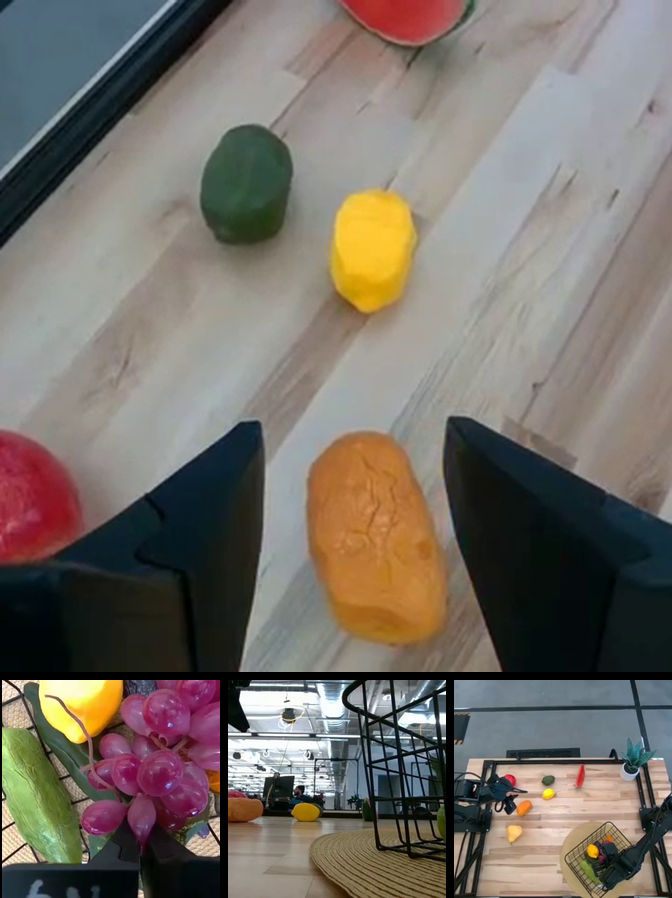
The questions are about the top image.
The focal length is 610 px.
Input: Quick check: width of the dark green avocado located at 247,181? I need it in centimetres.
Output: Looks like 5.1 cm.
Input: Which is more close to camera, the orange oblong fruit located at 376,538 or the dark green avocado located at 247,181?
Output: Looks like the orange oblong fruit.
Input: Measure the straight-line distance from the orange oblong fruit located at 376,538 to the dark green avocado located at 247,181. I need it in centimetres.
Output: Around 20.3 cm, point to point.
